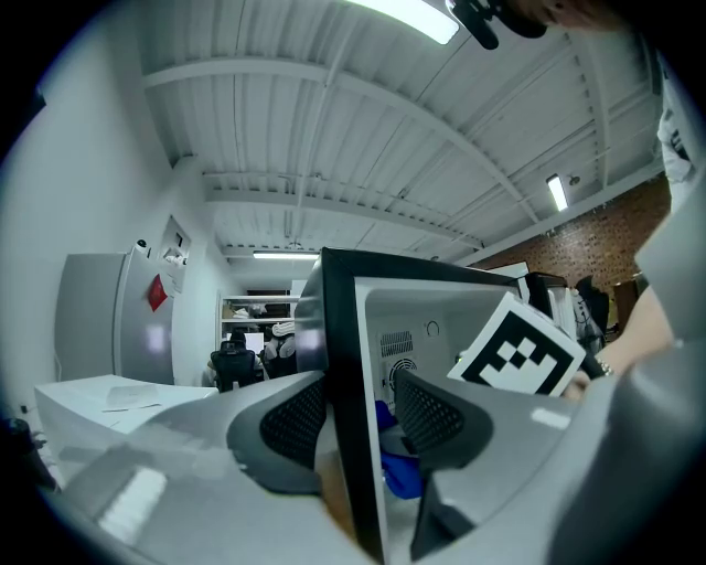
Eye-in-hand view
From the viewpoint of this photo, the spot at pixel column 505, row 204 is 223.9 centimetres away.
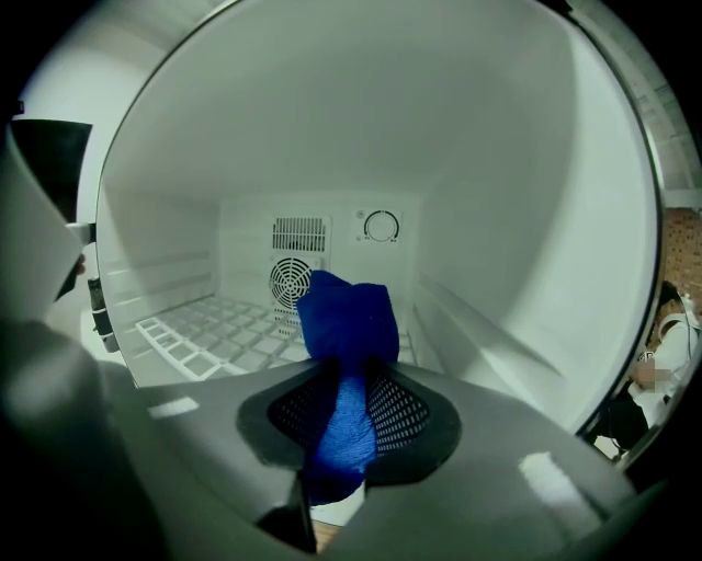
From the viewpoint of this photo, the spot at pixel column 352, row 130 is 8.5 centimetres away.
